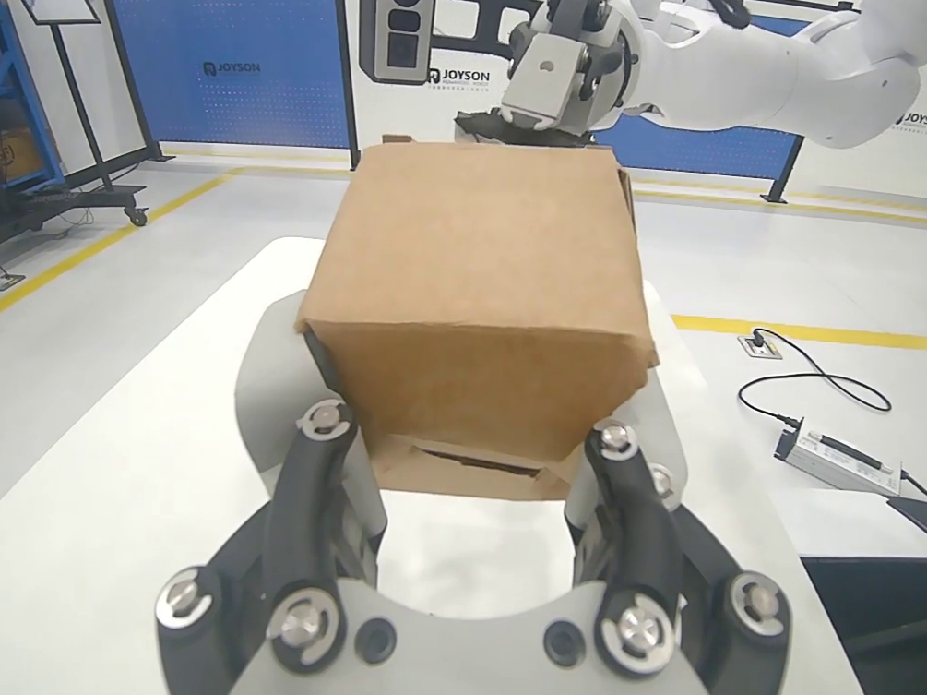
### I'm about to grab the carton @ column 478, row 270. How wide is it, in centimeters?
6.9

